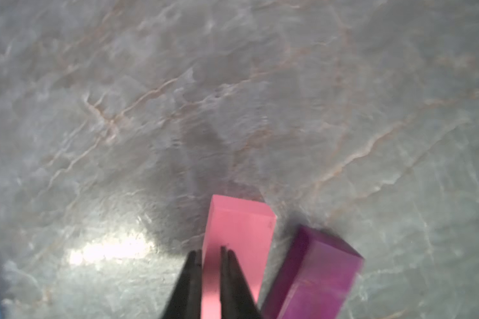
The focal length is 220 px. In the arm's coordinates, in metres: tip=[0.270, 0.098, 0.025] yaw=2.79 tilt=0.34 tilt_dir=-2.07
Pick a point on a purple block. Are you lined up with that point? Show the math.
Purple block: pixel (322, 264)
Spot straight below the gripper: (209, 266)
Offset right in the picture ≈ 0.054 m
Offset up in the picture ≈ -0.002 m
Picture right, in the arm's axes = (cos(yaw), sin(yaw)) = (cos(2.79), sin(2.79)) = (-0.939, 0.344)
Picture up, in the arm's axes = (-sin(yaw), cos(yaw)) = (-0.344, -0.939)
Move = offset right * picture right + offset up * picture up = 0.054 * (-0.939, 0.344) + (-0.002) * (-0.344, -0.939) = (-0.050, 0.020) m
Goal = tip + move = (0.270, 0.098) + (-0.050, 0.020) = (0.220, 0.118) m
Length of the move = sqrt((-0.050)^2 + 0.020^2) = 0.054 m
Lined up (within 0.02 m)? 0.054 >= 0.02, so no
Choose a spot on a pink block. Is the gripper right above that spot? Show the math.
Pink block: pixel (249, 228)
Spot straight below the gripper: (209, 266)
Offset right in the picture ≈ 0.017 m
Offset up in the picture ≈ 0.017 m
Picture right, in the arm's axes = (cos(yaw), sin(yaw)) = (cos(2.79), sin(2.79)) = (-0.939, 0.344)
Picture up, in the arm's axes = (-sin(yaw), cos(yaw)) = (-0.344, -0.939)
Move = offset right * picture right + offset up * picture up = 0.017 * (-0.939, 0.344) + 0.017 * (-0.344, -0.939) = (-0.022, -0.010) m
Goal = tip + move = (0.270, 0.098) + (-0.022, -0.010) = (0.248, 0.088) m
Length of the move = sqrt((-0.022)^2 + (-0.010)^2) = 0.024 m
Lined up (within 0.02 m)? 0.024 >= 0.02, so no
